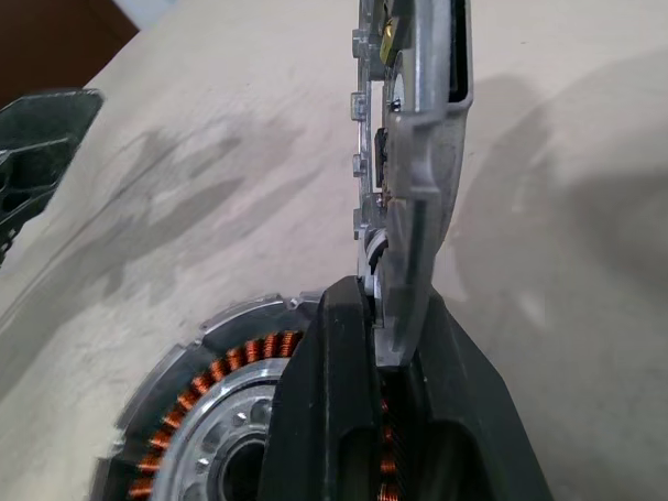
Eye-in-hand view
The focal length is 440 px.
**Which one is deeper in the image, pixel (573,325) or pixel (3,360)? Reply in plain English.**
Between pixel (3,360) and pixel (573,325), the one lying at greater depth is pixel (3,360).

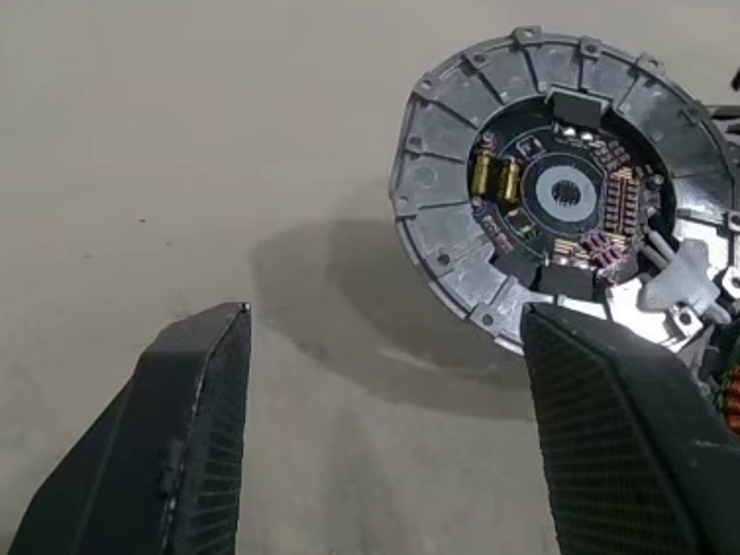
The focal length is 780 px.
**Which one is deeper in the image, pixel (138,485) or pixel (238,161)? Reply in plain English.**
Between pixel (238,161) and pixel (138,485), the one lying at greater depth is pixel (238,161).

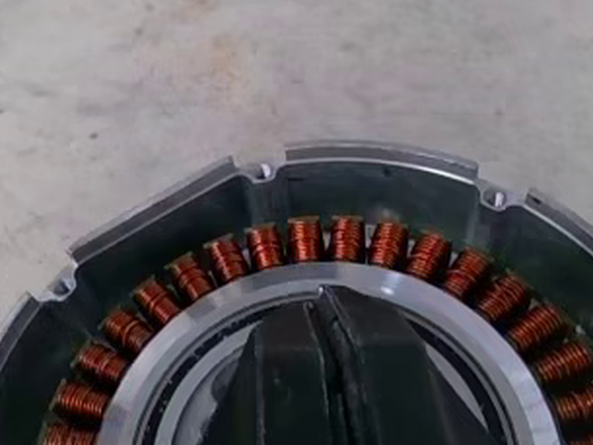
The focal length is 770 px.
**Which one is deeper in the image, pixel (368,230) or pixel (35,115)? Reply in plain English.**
Between pixel (35,115) and pixel (368,230), the one lying at greater depth is pixel (35,115).

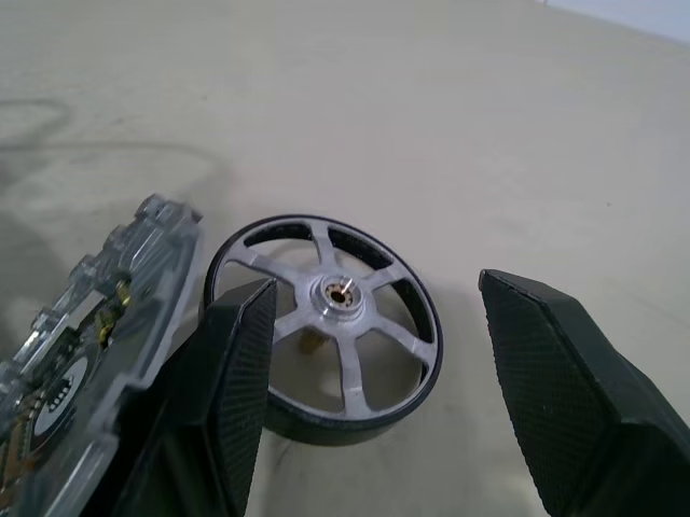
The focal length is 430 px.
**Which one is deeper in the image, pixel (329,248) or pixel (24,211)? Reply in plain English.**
Between pixel (24,211) and pixel (329,248), the one lying at greater depth is pixel (24,211).

